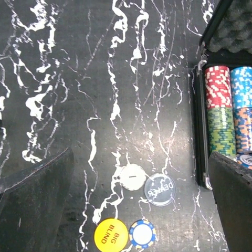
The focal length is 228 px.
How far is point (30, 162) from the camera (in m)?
0.338
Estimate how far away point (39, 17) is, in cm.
38.2
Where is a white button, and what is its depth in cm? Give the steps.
Position in the image: (132, 176)
Edge pixels: (119, 177), (147, 177)
Apparent size = 147 - 119 = 28 px
Physical size ≈ 4.3 cm
Depth = focal length · physical size / apparent size = 228 · 4.3 / 28 = 35.0 cm
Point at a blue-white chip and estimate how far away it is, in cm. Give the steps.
Position in the image: (143, 233)
Edge pixels: (129, 237), (155, 230)
Apparent size = √((155 - 129)² + (237 - 230)²) = 27 px
Physical size ≈ 3.9 cm
Depth = focal length · physical size / apparent size = 228 · 3.9 / 27 = 32.9 cm
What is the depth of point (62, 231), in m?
0.327
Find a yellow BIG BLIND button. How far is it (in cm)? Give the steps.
Position in the image: (111, 234)
Edge pixels: (94, 235), (128, 235)
Apparent size = 128 - 94 = 34 px
Physical size ≈ 5.0 cm
Depth = focal length · physical size / apparent size = 228 · 5.0 / 34 = 33.5 cm
